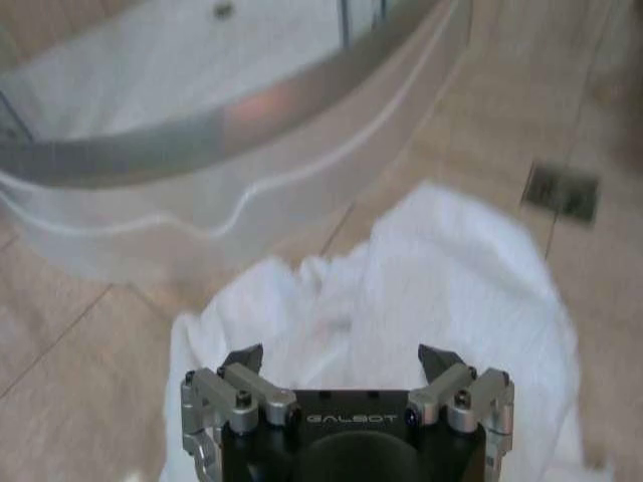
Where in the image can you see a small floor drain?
[561,192]

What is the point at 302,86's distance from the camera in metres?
0.45

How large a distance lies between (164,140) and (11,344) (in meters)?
0.39

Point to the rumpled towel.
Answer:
(422,291)

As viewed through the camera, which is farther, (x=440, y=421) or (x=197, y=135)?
(x=197, y=135)

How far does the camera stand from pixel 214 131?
42.7 centimetres

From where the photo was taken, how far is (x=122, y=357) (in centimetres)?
48.6

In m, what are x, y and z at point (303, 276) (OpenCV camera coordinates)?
(-0.027, 0.029, 0.408)

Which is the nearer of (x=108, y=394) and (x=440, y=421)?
(x=440, y=421)

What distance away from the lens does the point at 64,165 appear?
449mm

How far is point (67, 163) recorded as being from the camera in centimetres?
44.6

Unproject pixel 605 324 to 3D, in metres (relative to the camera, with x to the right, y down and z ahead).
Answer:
(0.370, 0.079, 0.423)

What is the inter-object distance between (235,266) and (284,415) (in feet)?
1.46

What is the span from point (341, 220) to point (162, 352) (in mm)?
327

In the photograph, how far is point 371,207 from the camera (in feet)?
1.92

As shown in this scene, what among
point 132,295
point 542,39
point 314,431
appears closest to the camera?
point 314,431

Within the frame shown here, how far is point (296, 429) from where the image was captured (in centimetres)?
12.7

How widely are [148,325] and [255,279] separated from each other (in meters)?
0.23

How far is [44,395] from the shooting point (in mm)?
466
